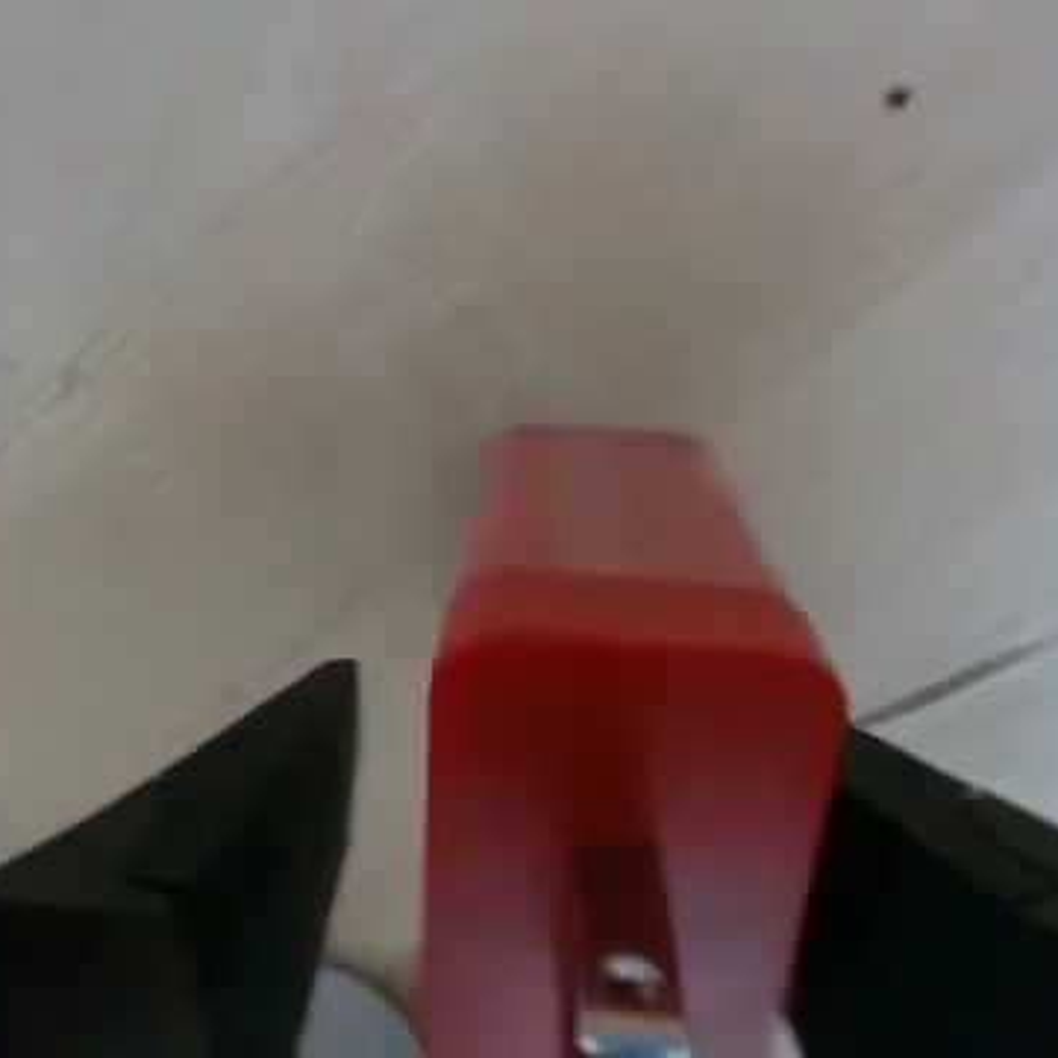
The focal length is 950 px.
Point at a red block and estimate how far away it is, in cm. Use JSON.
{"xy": [624, 677], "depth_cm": 6.1}
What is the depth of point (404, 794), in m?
0.131
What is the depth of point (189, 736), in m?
0.130
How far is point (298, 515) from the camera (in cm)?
11.7
